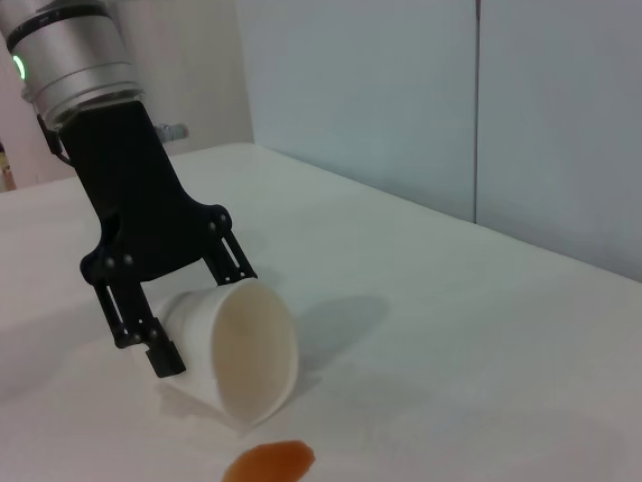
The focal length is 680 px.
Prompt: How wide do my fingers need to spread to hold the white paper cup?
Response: 6.7 centimeters

